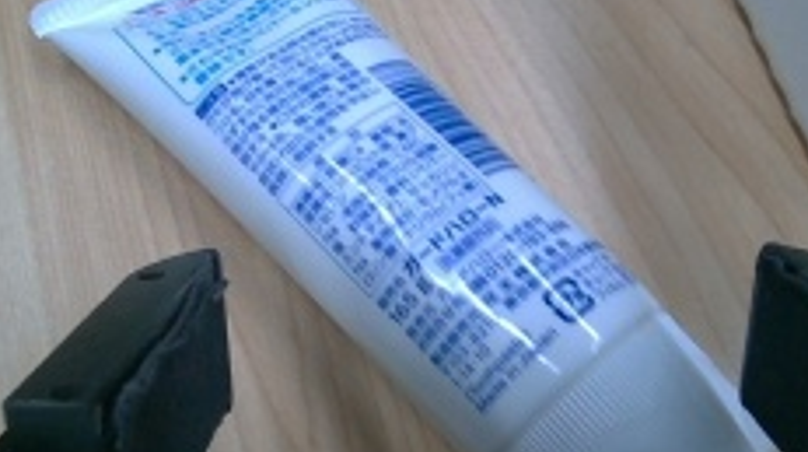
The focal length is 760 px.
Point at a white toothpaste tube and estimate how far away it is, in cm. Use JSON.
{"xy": [529, 345], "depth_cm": 10.8}
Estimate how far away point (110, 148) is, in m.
0.156
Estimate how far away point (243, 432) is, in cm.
13.7
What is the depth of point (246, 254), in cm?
15.0
